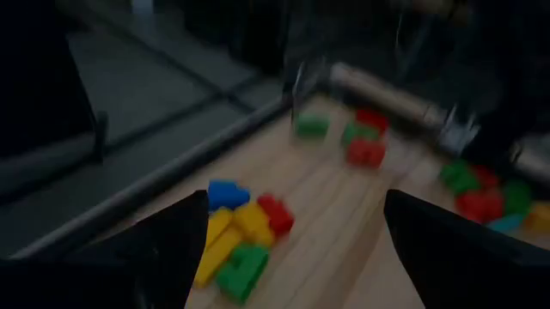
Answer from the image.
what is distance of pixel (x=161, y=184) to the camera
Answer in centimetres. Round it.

About 40cm from the camera.

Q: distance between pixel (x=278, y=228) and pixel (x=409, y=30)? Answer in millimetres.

My estimate is 2867mm.

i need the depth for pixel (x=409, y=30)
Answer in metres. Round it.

Roughly 2.60m from the viewpoint.

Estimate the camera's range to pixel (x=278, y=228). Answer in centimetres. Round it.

Maybe 36cm.

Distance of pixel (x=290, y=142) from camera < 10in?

no

